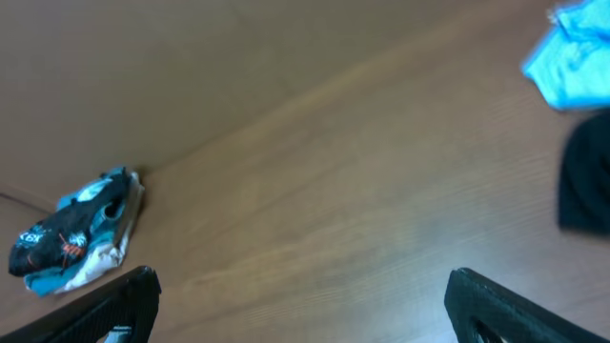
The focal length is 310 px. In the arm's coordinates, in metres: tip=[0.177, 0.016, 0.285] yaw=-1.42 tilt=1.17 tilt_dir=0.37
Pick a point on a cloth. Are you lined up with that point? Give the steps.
Cloth: at (583, 213)
Spot straight below the gripper: below the picture
Error right in the picture ≈ 0.175 m
Error up in the picture ≈ 0.132 m
Picture right, in the arm's axes = (cos(yaw), sin(yaw)) = (cos(-1.42), sin(-1.42)) = (0.150, -0.989)
Picture up, in the arm's axes = (-sin(yaw), cos(yaw)) = (0.989, 0.150)
Move = error right × picture right + error up × picture up = 0.175 × (0.150, -0.989) + 0.132 × (0.989, 0.150) = (0.157, -0.153) m
New position = tip + move = (0.177, 0.016) + (0.157, -0.153) = (0.334, -0.137) m
Length of the move = √(0.157² + (-0.153)²) = 0.219 m
Lined up (within 0.02 m)? 0.219 ≥ 0.02, so no
